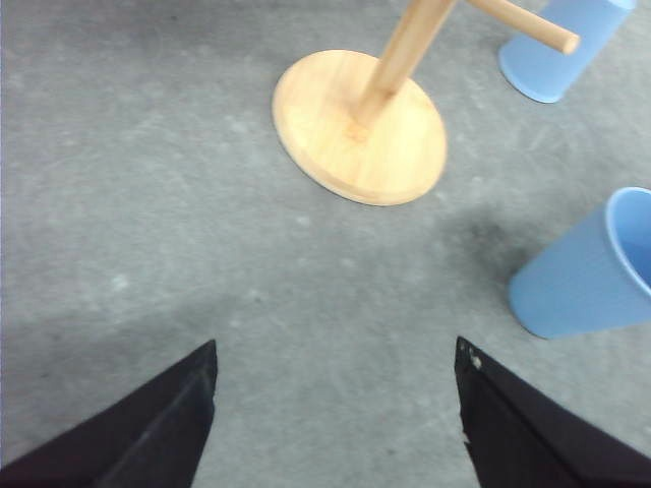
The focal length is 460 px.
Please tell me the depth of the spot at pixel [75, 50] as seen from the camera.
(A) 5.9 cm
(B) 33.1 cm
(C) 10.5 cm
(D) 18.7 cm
(B)
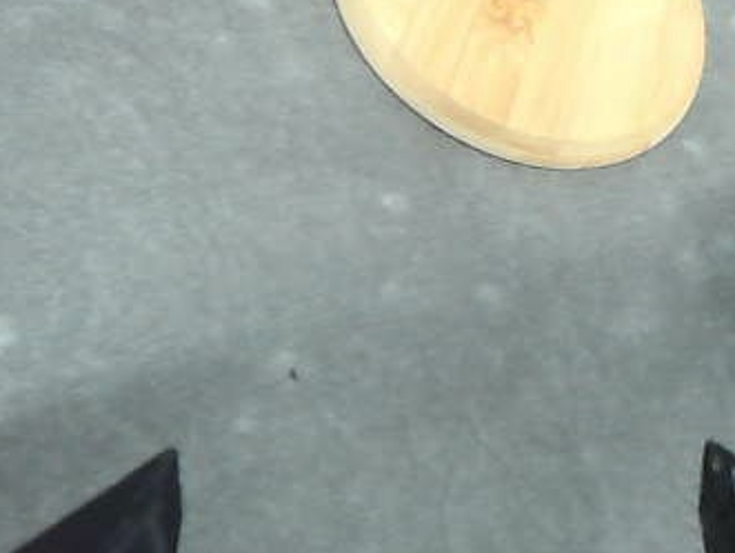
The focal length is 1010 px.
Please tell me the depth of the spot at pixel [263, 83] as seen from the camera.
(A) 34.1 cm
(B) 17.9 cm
(A)
